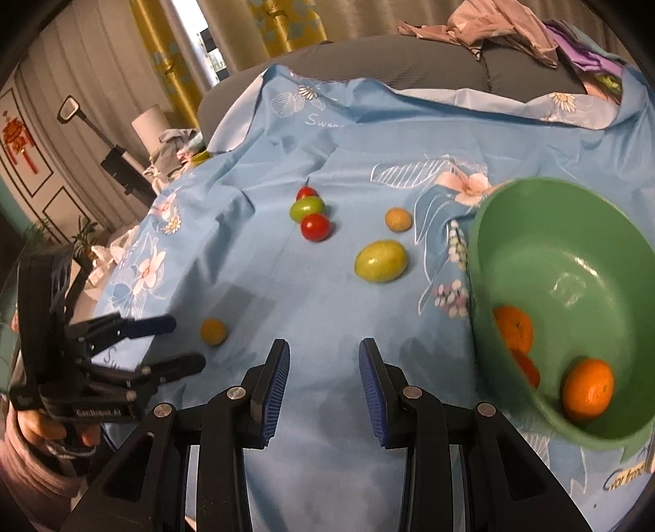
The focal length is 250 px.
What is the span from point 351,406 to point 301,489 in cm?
7.3

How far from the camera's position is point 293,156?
357 millimetres

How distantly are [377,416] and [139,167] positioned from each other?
60.86 inches

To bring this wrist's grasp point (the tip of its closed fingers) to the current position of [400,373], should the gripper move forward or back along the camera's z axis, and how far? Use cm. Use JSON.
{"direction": "back", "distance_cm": 3.8}

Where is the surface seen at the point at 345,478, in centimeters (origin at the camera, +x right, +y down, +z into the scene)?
(1.2, 12.5, 12.3)

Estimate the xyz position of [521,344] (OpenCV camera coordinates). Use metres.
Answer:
(0.126, 0.041, 0.123)

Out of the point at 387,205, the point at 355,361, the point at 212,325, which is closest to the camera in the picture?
the point at 355,361

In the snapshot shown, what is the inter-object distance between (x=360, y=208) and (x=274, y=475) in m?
0.278

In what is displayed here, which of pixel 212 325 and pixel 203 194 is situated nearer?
pixel 212 325

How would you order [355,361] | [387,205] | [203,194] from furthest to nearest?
[203,194] > [387,205] > [355,361]

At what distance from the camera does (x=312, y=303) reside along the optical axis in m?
0.227

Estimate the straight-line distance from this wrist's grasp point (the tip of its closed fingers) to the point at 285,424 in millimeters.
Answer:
65

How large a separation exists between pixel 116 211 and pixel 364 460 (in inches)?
92.01

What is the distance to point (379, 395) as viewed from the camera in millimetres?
78

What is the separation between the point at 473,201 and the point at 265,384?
0.740ft

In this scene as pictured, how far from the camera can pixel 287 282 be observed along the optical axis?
0.251m

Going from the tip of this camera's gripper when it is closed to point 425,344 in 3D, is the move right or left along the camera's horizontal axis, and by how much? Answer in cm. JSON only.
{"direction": "right", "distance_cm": 7.0}

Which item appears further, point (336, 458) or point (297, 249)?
point (297, 249)

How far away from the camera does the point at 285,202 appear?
327 millimetres

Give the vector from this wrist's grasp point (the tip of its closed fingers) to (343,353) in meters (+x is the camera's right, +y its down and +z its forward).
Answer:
(0.012, 0.020, 0.060)

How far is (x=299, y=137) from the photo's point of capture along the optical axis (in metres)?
0.464

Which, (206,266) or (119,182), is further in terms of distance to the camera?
(119,182)

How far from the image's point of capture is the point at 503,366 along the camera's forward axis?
0.092m

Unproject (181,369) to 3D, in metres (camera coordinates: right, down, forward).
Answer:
(-0.102, 0.063, 0.149)

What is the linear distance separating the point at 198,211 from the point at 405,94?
448mm

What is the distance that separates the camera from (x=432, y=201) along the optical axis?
22.3 centimetres

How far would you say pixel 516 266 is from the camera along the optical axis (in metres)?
0.173
